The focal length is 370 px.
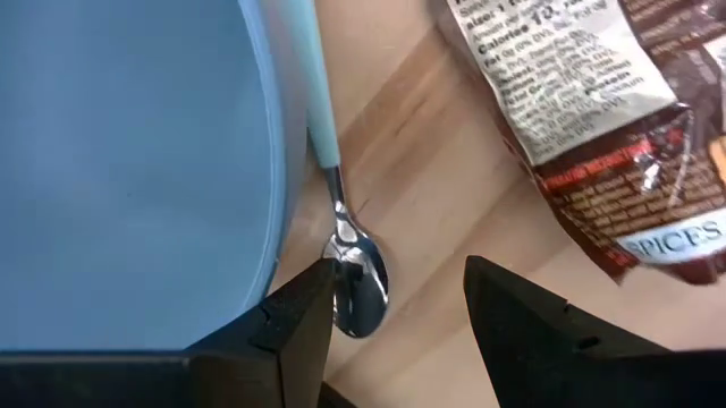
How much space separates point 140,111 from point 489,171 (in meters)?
0.129

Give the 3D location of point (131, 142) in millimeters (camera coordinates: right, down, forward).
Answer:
(-89, -25, 138)

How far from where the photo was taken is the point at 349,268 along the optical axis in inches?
5.62

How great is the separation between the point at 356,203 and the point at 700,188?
0.334 ft

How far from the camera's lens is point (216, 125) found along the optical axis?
0.443 feet

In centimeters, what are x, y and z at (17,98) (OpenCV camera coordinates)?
(-12.5, -3.9, 13.1)

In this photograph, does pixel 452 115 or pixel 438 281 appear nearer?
pixel 452 115

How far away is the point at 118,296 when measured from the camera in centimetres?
13.2

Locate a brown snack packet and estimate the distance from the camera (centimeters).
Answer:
[613, 125], 9.7 centimeters

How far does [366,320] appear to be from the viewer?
148mm

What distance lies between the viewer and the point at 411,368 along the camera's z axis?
17.0 centimetres

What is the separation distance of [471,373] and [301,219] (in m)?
0.103

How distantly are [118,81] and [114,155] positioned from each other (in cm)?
2.8

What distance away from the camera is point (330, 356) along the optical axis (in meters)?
0.174

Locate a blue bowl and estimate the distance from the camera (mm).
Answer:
(125, 170), 140 mm

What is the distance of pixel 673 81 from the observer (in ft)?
0.298

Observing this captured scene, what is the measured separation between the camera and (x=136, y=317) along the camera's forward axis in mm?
131

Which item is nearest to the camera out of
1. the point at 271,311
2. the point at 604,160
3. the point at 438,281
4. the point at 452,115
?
the point at 271,311

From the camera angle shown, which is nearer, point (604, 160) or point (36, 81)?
point (604, 160)
